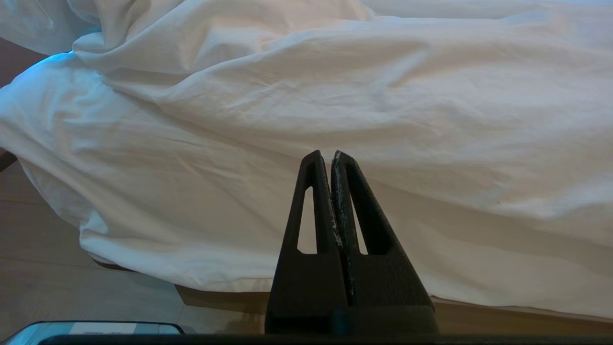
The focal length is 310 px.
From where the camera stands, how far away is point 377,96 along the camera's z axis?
0.287m

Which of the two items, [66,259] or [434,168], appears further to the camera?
[66,259]

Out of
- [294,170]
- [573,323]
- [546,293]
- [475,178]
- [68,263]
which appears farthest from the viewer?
[68,263]

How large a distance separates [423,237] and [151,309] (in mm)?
672

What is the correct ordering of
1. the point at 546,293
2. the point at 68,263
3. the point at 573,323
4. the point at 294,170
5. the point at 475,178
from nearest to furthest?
the point at 475,178, the point at 294,170, the point at 546,293, the point at 573,323, the point at 68,263

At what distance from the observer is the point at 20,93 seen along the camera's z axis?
412mm

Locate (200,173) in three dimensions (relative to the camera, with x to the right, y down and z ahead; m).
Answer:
(-0.136, 0.000, 0.391)

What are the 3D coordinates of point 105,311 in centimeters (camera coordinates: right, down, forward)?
(-48.3, 32.9, 72.8)

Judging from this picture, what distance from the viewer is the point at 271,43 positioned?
0.312m

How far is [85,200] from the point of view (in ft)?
1.419

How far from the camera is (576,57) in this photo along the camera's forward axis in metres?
0.288

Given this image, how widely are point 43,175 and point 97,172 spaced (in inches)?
4.74

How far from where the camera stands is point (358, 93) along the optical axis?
291mm

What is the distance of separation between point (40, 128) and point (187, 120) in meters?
0.217

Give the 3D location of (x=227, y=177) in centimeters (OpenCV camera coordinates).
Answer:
(-10.0, 0.5, 38.4)

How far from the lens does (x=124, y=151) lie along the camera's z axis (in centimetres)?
39.5

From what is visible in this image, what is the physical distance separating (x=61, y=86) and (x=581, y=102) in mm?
597

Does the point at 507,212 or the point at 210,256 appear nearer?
the point at 507,212

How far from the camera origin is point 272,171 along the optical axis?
368 mm

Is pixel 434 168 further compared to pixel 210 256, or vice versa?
pixel 210 256

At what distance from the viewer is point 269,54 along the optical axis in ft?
0.995

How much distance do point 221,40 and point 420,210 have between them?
0.289 m

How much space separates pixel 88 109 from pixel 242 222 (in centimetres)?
25.1
